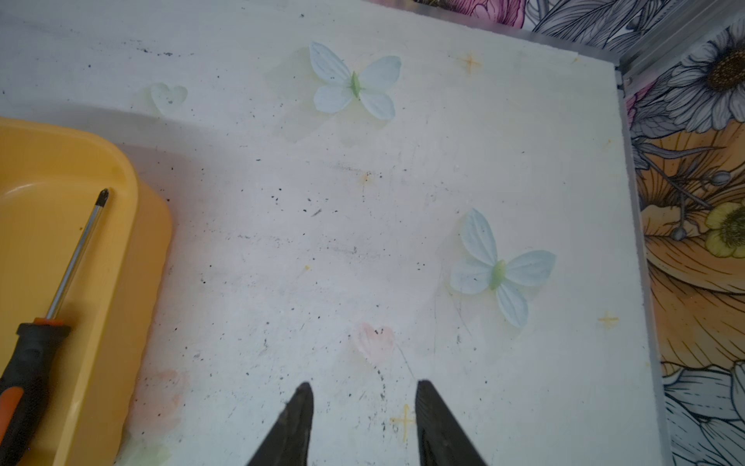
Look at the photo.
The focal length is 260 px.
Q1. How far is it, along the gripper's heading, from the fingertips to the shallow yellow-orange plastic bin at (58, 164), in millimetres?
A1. 147 mm

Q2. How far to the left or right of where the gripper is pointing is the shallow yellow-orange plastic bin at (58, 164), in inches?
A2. left: 9.8 in

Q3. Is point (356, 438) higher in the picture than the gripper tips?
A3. no

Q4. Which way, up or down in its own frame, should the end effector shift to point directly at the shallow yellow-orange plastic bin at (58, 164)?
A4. up

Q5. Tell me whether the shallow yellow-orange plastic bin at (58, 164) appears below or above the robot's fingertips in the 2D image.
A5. above

